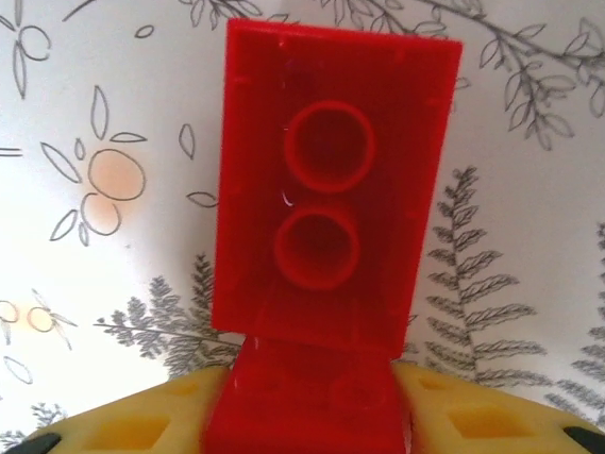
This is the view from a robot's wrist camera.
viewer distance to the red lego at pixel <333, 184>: 6.2 cm
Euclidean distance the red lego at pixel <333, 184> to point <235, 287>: 2.4 cm
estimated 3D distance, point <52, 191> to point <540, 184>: 10.2 cm
